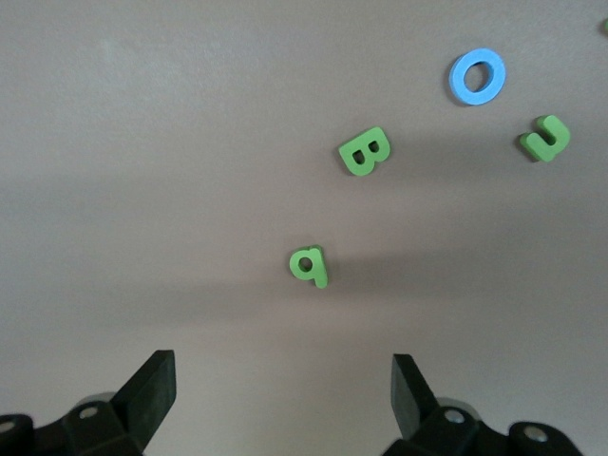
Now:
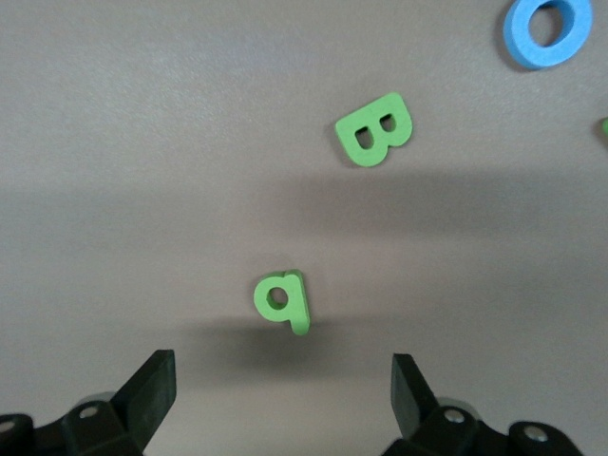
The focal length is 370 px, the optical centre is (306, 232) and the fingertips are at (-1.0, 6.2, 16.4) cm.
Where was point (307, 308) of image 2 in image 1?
[325, 271]
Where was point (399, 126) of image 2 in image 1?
[381, 148]
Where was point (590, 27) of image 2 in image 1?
[504, 79]
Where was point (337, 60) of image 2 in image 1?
[337, 106]
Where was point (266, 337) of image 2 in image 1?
[298, 290]
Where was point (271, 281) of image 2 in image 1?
[300, 253]
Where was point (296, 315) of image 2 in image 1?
[319, 275]
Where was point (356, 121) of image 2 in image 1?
[353, 146]
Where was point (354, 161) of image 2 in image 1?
[353, 172]
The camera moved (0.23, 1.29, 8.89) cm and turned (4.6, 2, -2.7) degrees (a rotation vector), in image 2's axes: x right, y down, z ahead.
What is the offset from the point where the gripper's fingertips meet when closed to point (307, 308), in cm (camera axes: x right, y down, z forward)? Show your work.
In image 1: (325, 271)
Lens distortion: small
Without the rotation = (325, 271) rotated by (-4.6, -2, 2.7) degrees = (310, 302)
Shift in y = 302 - 308 = -6 px, too small to triangulate
Depth ≈ 18.6 cm
Right of the camera = (x - centre x) · depth / focal length = (307 - 306) · 18.6 / 370 = 0.1 cm
Down from the camera = (y - centre y) · depth / focal length = (308 - 232) · 18.6 / 370 = 3.8 cm
From the fingertips = (right, down, depth) - fingertips = (0.1, 3.8, 18.6) - (-1.0, 6.2, 16.4) = (1.1, -2.4, 2.2) cm
If I closed now, would that point be between the fingertips? no
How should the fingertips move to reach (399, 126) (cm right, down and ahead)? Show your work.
In image 1: (381, 148)
Lens distortion: small
Without the rotation = (381, 148) rotated by (-4.6, -2, 2.7) degrees = (370, 182)
Shift in y = 182 - 126 = 56 px
Pixels from centre = 182 - 232 = -50 px
Depth = (focal length · move down - pixels from centre · move ahead) / shift = (370 · 1.29 - (-50) · 8.89) / 56 = (477.3 - (-444.5)) / 56 = 921.8 / 56 = 16.5 cm
Right of the camera = (x - centre x) · depth / focal length = (399 - 306) · 16.5 / 370 = 4.1 cm
Down from the camera = (y - centre y) · depth / focal length = (126 - 232) · 16.5 / 370 = -4.7 cm
From the fingertips = (right, down, depth) - fingertips = (4.1, -4.7, 16.5) - (-1.0, 6.2, 16.4) = (5.1, -10.9, 0.1) cm
If I closed now, would that point be between the fingertips? no
